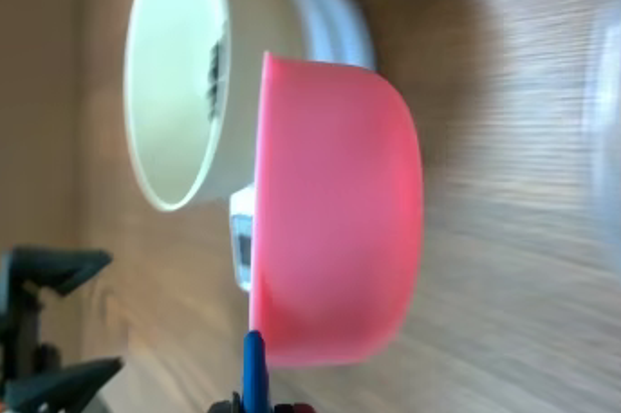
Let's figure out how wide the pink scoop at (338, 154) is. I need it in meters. 0.035 meters
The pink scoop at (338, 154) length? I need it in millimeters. 64 millimeters
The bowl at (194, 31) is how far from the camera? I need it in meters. 0.426 meters
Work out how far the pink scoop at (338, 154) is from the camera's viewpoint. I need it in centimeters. 12.0 centimeters
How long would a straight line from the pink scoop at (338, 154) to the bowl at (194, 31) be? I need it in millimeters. 336 millimeters
